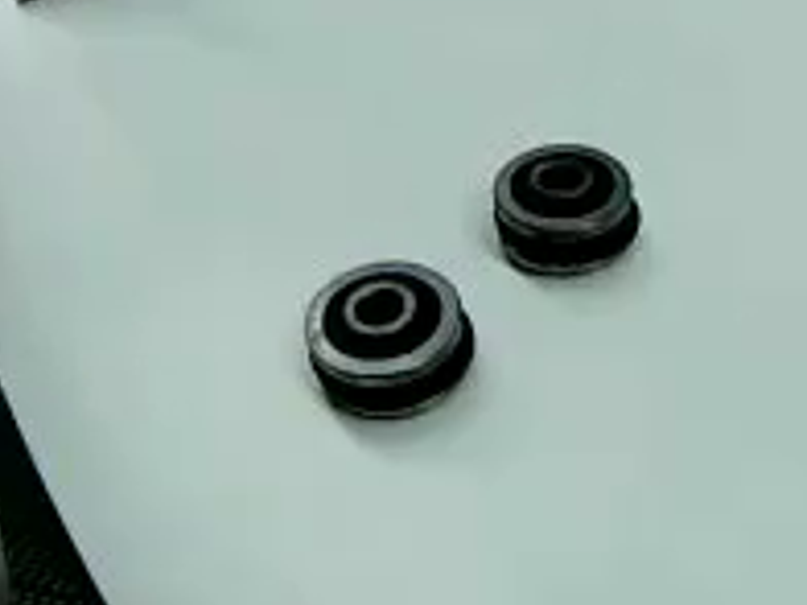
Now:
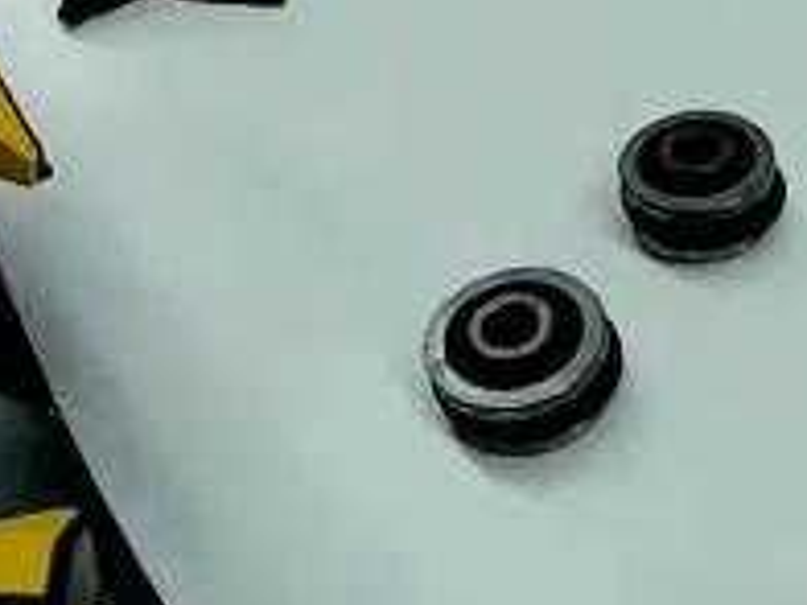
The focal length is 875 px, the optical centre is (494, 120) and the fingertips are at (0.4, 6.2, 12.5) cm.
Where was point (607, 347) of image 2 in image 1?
[460, 333]
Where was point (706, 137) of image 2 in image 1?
[571, 168]
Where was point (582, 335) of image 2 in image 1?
[439, 321]
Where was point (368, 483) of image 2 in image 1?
[247, 432]
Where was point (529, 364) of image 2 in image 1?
[391, 341]
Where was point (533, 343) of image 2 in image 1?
[397, 324]
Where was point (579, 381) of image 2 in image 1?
[434, 359]
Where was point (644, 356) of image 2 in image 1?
[498, 348]
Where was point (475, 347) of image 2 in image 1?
[348, 323]
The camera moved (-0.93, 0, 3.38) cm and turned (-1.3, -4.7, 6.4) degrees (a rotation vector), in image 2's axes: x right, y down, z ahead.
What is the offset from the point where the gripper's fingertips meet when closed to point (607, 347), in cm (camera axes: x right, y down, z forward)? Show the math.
Match in image 1: (460, 333)
Lens distortion: small
Corrected for the turn = (460, 333) rotated by (1.3, 4.7, -6.4) degrees = (554, 311)
Disparity in x = 554 − 607 = -53 px
Pixels from centre = 554 − 494 = 60 px
Depth = (focal length × move right − pixels from centre × move ahead) / disparity = (875 × (-0.93) − 60 × 3.38) / (-53) = (-813.75 − 202.8) / (-53) = -1016.55 / (-53) = 19.2 cm
Right of the camera ≈ 2.6 cm
Down from the camera ≈ 5.2 cm
Offset = (right, down, depth) − fingertips = (2.6, 5.2, 19.2) − (0.4, 6.2, 12.5) = (2.2, -1.0, 6.7) cm
Between the fingers? no
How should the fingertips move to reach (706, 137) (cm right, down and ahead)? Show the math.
Match in image 1: (571, 168)
Lens distortion: small
Corrected for the turn = (571, 168) rotated by (1.3, 4.7, -6.4) degrees = (648, 136)
Disparity in x = 648 − 706 = -58 px
Pixels from centre = 648 − 494 = 154 px
Depth = (focal length × move right − pixels from centre × move ahead) / disparity = (875 × (-0.93) − 154 × 3.38) / (-58) = (-813.75 − 520.52) / (-58) = -1334.27 / (-58) = 23.0 cm
Right of the camera = (x − centre x) × depth / focal length = (706 − 494) × 23.0 / 875 = 5.6 cm
Down from the camera = (y − centre y) × depth / focal length = (137 − 120) × 23.0 / 875 = 0.4 cm
Offset = (right, down, depth) − fingertips = (5.6, 0.4, 23.0) − (0.4, 6.2, 12.5) = (5.2, -5.8, 10.5) cm
Between the fingers? no
